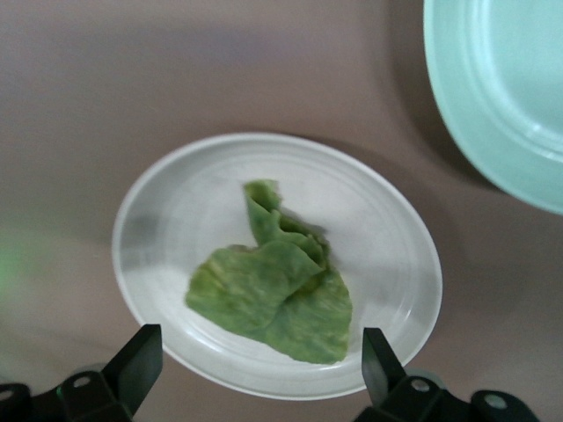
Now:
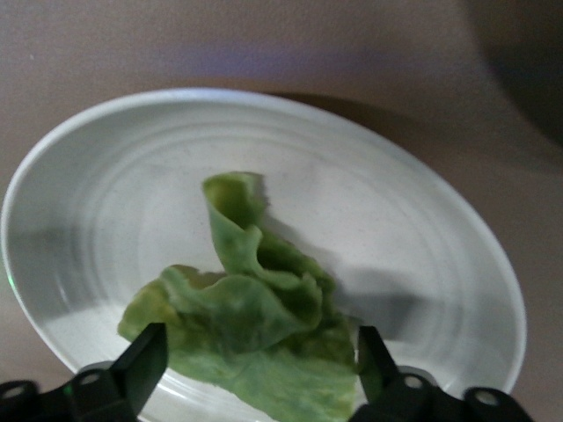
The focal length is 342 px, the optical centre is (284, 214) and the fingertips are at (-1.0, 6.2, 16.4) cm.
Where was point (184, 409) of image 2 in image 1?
[219, 361]
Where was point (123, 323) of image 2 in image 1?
[187, 291]
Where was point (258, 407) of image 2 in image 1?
[282, 350]
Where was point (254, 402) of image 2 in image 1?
[280, 345]
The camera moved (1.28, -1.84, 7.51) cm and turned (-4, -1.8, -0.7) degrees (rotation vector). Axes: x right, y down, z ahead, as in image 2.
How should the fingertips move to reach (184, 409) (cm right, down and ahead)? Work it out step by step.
Match in image 1: (219, 361)
Lens distortion: small
Corrected for the turn = (219, 361) rotated by (4, 1.8, 0.7) degrees = (230, 332)
Parallax in y = 332 - 409 = -77 px
Pixels from centre = 332 - 214 = 118 px
Depth = (focal length * move down - pixels from centre * move ahead) / parallax = (342 * (-1.84) - 118 * 7.51) / (-77) = (-629.28 - 886.18) / (-77) = -1515.46 / (-77) = 19.7 cm
Right of the camera = (x - centre x) * depth / focal length = (184 - 284) * 19.7 / 342 = -5.8 cm
Down from the camera = (y - centre y) * depth / focal length = (409 - 214) * 19.7 / 342 = 11.2 cm
From the fingertips = (right, down, depth) - fingertips = (-5.8, 11.2, 19.7) - (-1.0, 6.2, 16.4) = (-4.8, 5.0, 3.3) cm
Would closing now pinch that exact spot? no
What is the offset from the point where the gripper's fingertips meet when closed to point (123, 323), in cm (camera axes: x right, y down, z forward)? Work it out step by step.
Match in image 1: (187, 291)
Lens distortion: small
Corrected for the turn = (187, 291) rotated by (4, 1.8, 0.7) degrees = (199, 265)
Parallax in x = 199 - 123 = 76 px
Pixels from centre = 199 - 284 = -85 px
Depth = (focal length * move right - pixels from centre * move ahead) / parallax = (342 * 1.28 - (-85) * 7.51) / 76 = (437.76 - (-638.35)) / 76 = 1076.11 / 76 = 14.2 cm
Right of the camera = (x - centre x) * depth / focal length = (123 - 284) * 14.2 / 342 = -6.7 cm
Down from the camera = (y - centre y) * depth / focal length = (323 - 214) * 14.2 / 342 = 4.5 cm
From the fingertips = (right, down, depth) - fingertips = (-6.7, 4.5, 14.2) - (-1.0, 6.2, 16.4) = (-5.7, -1.7, -2.2) cm
Would closing now pinch that exact spot? no
